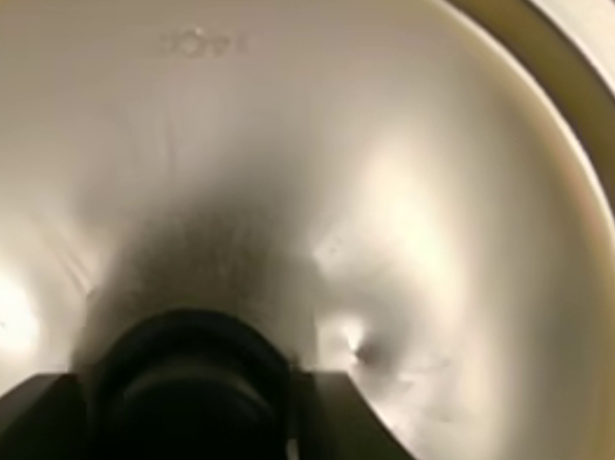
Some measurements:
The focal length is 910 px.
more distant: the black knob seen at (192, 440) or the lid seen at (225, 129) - the lid
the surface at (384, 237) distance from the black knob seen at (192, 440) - 0.044 metres
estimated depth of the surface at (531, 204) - 0.137 metres
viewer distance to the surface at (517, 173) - 0.136 metres
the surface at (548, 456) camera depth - 0.144 metres
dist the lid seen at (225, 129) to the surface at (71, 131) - 0.022 metres
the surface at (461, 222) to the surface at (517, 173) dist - 0.011 metres
